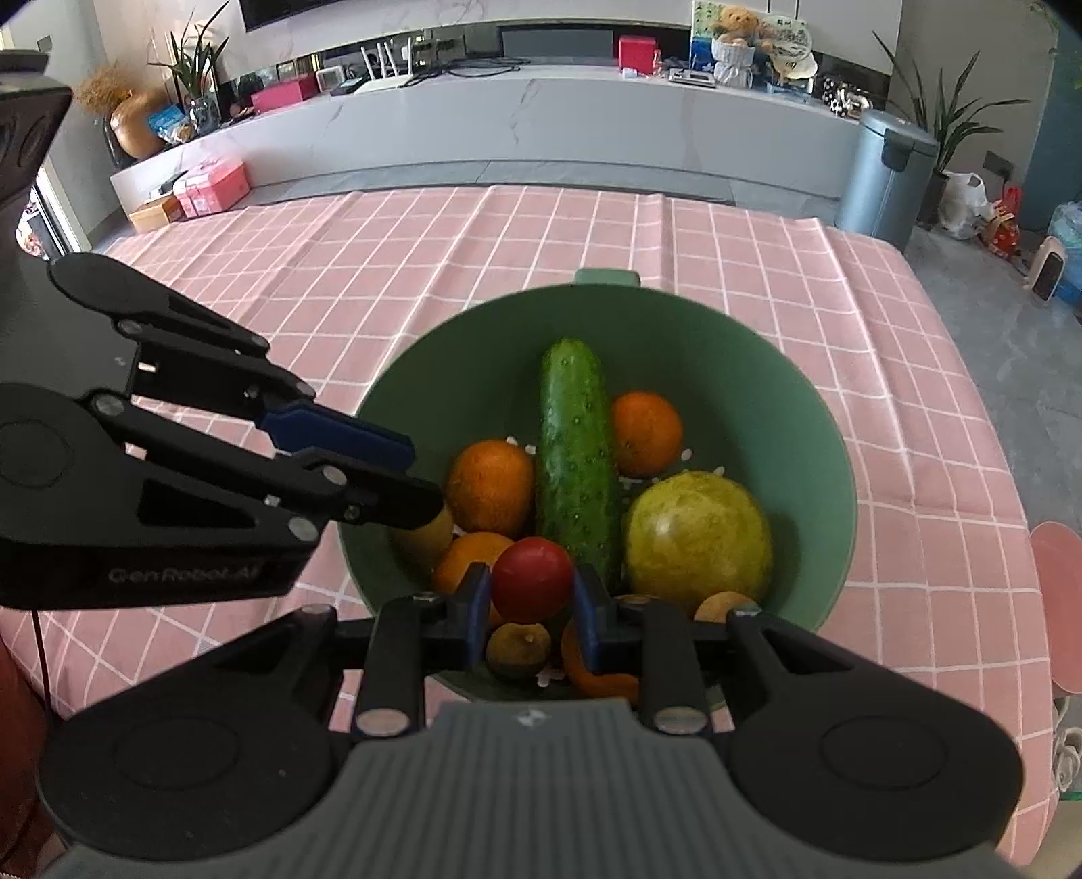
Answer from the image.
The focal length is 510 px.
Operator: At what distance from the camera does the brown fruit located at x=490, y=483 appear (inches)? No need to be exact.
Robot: The estimated depth of the brown fruit located at x=490, y=483 from the camera is 8 inches.
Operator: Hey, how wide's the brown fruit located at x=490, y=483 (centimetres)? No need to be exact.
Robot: The estimated width of the brown fruit located at x=490, y=483 is 4 centimetres.
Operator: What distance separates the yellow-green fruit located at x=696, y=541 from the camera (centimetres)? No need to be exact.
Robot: The estimated depth of the yellow-green fruit located at x=696, y=541 from the camera is 17 centimetres.
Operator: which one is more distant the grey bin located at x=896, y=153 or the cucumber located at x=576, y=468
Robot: Comparing how far the grey bin located at x=896, y=153 and the cucumber located at x=576, y=468 are from the camera, the farther is the grey bin.
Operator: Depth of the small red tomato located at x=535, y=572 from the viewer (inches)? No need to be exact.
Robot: Measured from the camera, the small red tomato located at x=535, y=572 is 5 inches away.
